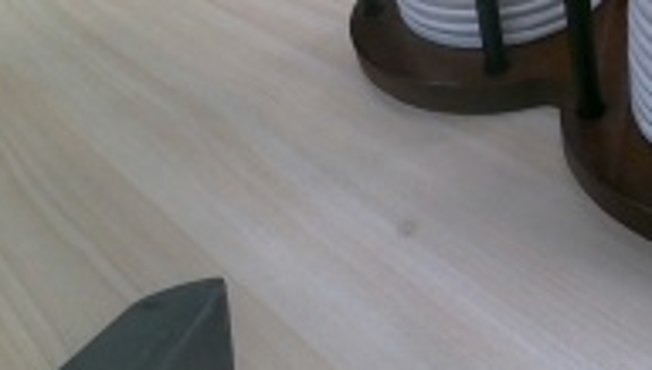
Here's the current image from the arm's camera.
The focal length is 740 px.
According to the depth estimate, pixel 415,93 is 0.238 m from the camera.
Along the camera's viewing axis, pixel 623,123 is 0.189 m out.
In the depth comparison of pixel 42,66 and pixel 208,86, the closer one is pixel 208,86.
